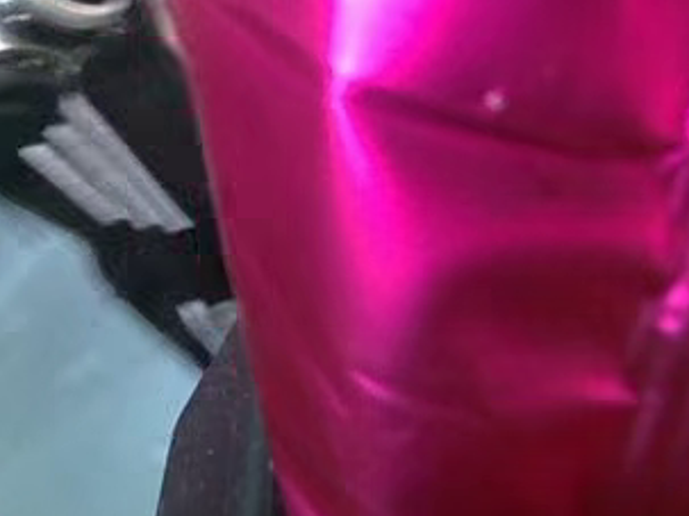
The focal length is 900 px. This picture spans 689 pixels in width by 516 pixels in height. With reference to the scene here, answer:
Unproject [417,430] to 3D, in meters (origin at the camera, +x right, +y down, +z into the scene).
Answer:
(0.005, 0.011, 0.059)

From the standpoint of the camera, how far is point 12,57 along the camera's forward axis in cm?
35.3

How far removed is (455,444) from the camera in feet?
0.193

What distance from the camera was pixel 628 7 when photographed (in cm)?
4.7

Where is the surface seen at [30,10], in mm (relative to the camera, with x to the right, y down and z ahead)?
(-125, -98, 346)

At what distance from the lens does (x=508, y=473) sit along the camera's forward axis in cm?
5.9

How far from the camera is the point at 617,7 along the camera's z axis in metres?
0.047

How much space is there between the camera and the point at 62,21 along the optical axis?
35.1 cm

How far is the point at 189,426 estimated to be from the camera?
0.242ft

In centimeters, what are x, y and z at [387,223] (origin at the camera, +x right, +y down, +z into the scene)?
(0.3, -0.2, 5.4)

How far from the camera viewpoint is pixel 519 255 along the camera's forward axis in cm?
5.4

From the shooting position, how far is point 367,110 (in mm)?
53
